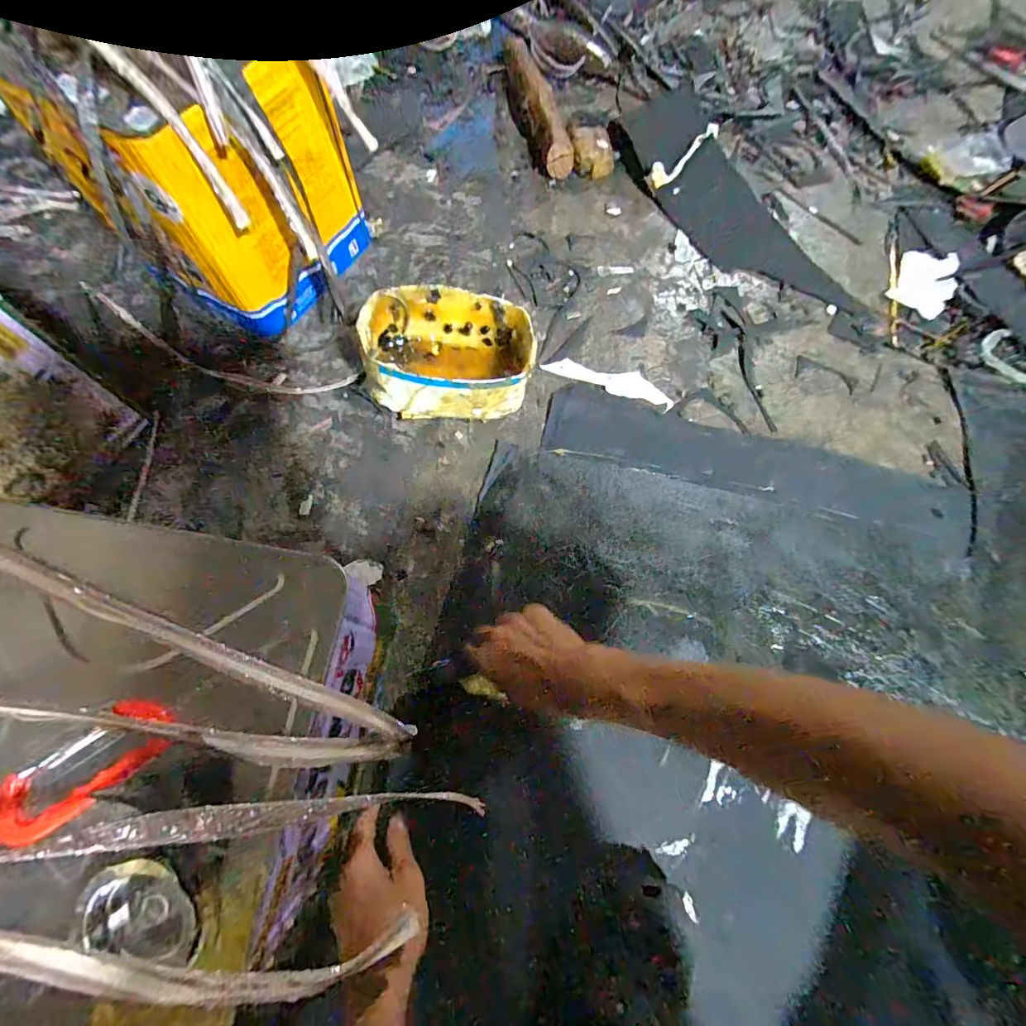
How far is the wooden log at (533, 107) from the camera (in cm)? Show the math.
Edges: (506, 36), (562, 180)
True size ≈ 25.6 cm
Size in the image = √((562 − 506)² + (180 − 36)²) = 155 px
Focal length ≈ 470 px
Distance = focal length × true size ÷ size in the image = 470 × 25.6 ÷ 155 = 77.6 cm
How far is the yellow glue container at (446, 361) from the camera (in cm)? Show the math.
Edges: (360, 353), (537, 353)
True size ≈ 21.7 cm
Size in the image = 537 − 360 = 177 px
Distance = focal length × true size ÷ size in the image = 470 × 21.7 ÷ 177 = 57.6 cm
